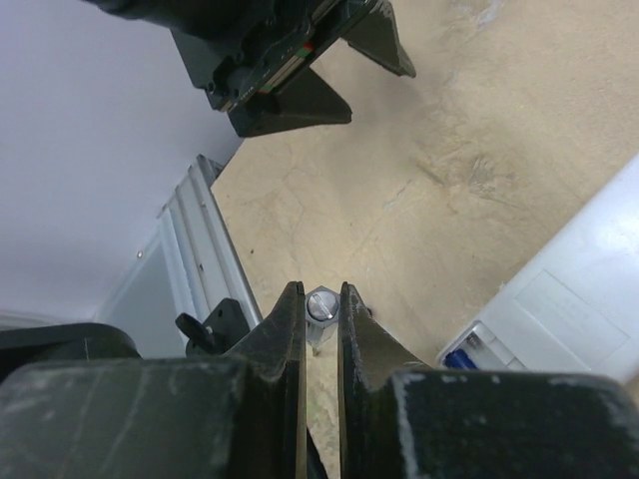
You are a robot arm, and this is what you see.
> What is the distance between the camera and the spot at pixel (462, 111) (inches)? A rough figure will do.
9 in
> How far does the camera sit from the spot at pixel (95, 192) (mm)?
412 mm
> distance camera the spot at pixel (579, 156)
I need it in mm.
181 mm
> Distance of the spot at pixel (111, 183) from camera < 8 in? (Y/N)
N
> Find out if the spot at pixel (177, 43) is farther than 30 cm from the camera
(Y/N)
N
